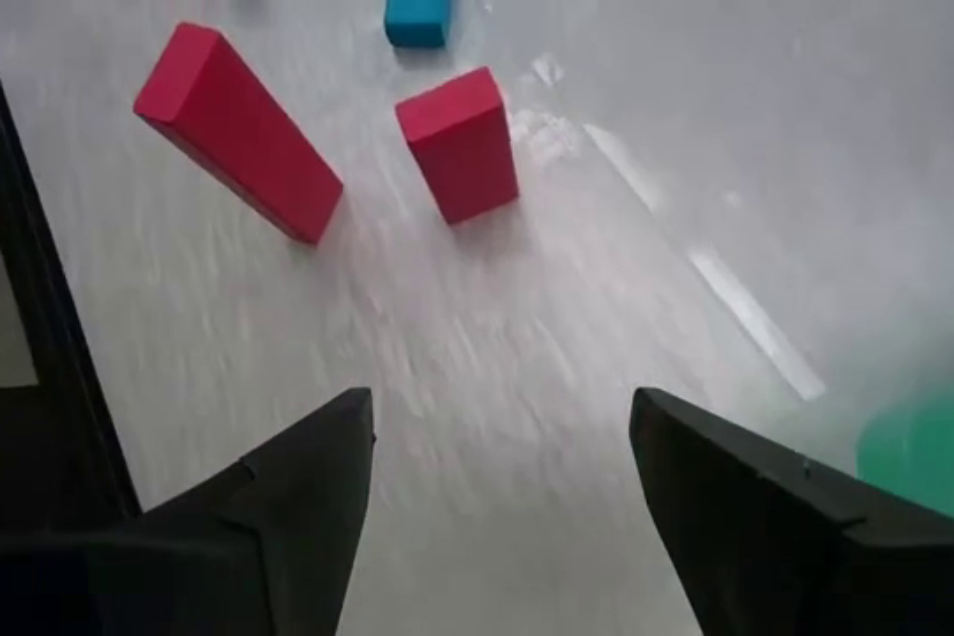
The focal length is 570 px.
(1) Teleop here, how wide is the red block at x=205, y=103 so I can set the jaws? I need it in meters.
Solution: 0.030 meters or so.
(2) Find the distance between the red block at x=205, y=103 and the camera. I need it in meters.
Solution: It's about 0.155 meters away.
